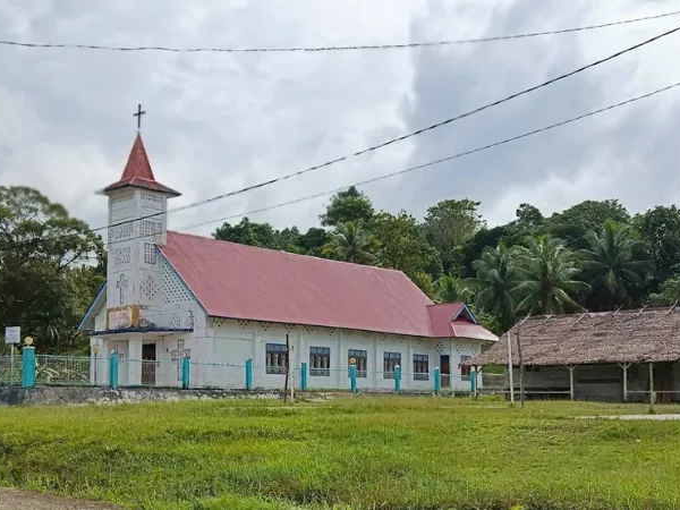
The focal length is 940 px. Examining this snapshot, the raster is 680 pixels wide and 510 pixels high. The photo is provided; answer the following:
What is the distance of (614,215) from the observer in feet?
250

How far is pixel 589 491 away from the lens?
1055 cm

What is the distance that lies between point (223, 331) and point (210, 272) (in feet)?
9.79

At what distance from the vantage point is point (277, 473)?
12332mm

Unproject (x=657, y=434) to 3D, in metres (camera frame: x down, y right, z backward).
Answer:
(2.93, 5.17, -15.42)

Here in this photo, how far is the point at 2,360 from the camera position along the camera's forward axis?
26.1 m

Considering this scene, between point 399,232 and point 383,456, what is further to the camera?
point 399,232

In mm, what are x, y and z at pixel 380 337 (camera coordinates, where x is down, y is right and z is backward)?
(3503, 1711, -40008)

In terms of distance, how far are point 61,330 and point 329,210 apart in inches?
1202

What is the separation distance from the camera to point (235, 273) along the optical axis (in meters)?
36.6

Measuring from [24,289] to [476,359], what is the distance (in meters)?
24.1

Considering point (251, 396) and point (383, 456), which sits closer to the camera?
point (383, 456)

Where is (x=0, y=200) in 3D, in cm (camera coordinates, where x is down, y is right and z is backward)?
(-284, -1753, -4790)

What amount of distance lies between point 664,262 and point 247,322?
36285 mm

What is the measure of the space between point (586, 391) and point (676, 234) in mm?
27166

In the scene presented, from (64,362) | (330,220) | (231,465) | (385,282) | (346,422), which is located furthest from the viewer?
(330,220)

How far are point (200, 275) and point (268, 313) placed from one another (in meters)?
2.87

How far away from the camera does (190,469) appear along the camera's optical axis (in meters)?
13.1

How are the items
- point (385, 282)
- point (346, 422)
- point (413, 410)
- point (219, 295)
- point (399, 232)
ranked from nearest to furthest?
point (346, 422) < point (413, 410) < point (219, 295) < point (385, 282) < point (399, 232)

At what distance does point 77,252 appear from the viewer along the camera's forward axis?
2016 inches

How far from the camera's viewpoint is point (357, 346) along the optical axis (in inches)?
1533

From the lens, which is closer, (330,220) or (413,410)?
(413,410)

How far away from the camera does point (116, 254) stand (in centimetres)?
3464
